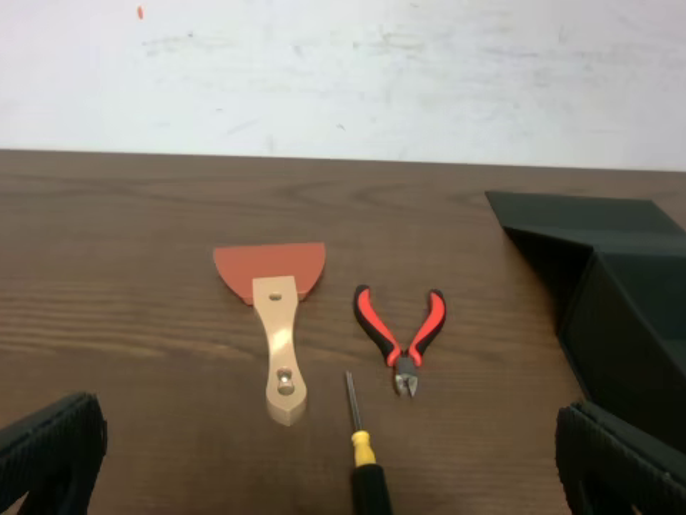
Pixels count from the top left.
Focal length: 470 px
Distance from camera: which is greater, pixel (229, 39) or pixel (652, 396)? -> pixel (229, 39)
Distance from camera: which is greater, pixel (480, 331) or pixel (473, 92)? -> pixel (473, 92)
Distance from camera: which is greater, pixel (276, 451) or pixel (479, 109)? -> pixel (479, 109)
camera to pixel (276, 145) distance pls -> 60.4 cm
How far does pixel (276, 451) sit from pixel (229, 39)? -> 45.9 cm
